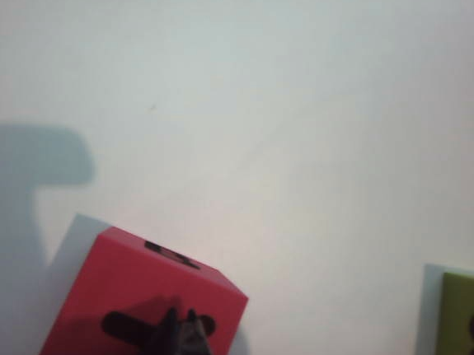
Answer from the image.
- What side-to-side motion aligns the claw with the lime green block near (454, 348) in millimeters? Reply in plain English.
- That's 116 millimetres to the right.
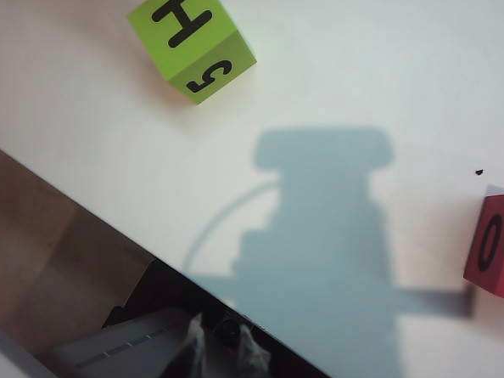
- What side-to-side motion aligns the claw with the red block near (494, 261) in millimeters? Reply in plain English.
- That's 125 millimetres to the right.
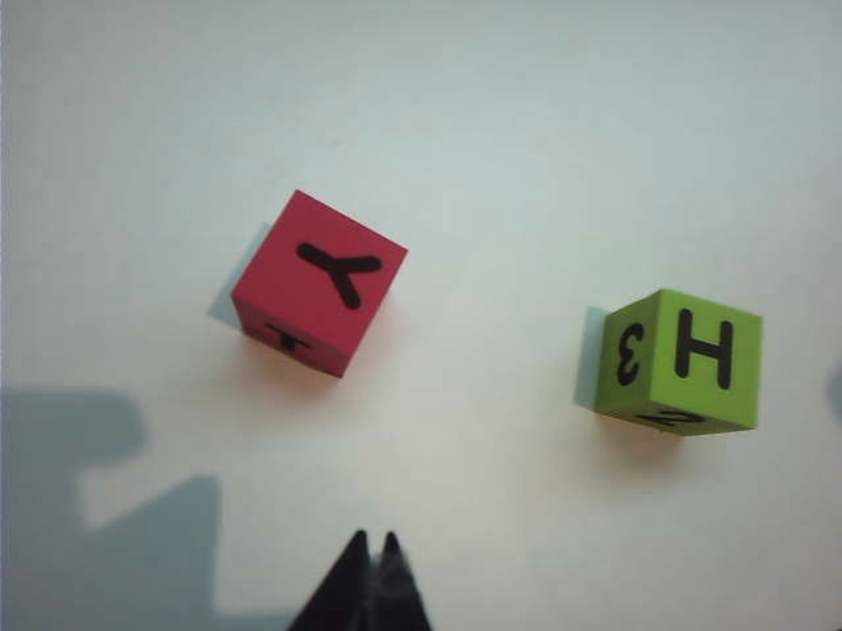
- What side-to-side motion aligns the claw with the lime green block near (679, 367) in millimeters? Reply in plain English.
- That's 112 millimetres to the right.
